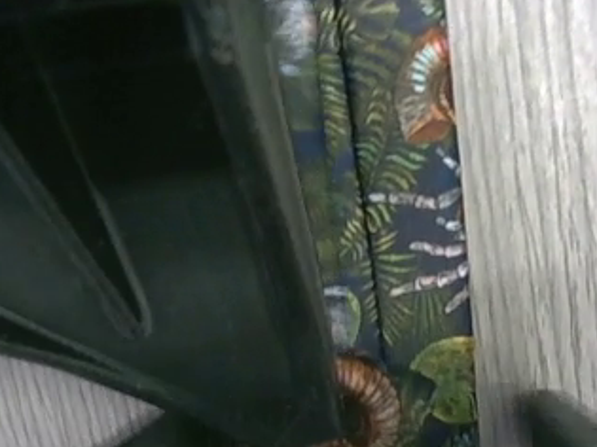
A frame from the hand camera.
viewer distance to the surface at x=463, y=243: 13cm
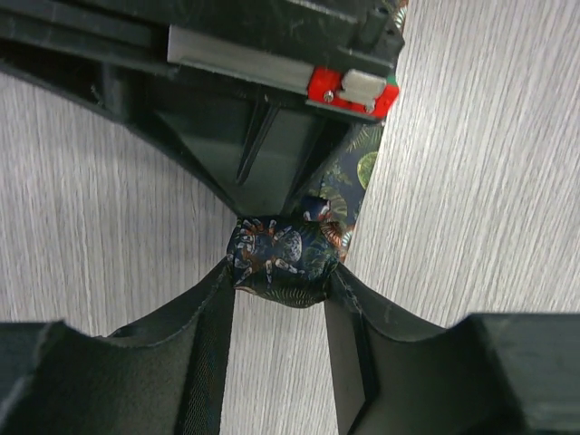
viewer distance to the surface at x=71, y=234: 17cm
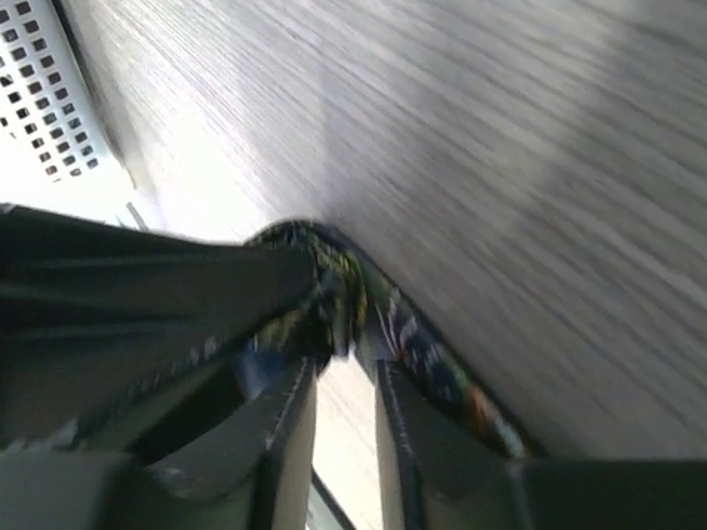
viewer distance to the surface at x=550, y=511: 3cm
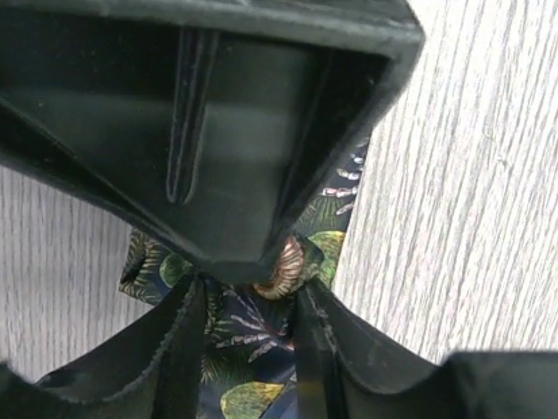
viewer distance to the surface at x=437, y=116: 15cm
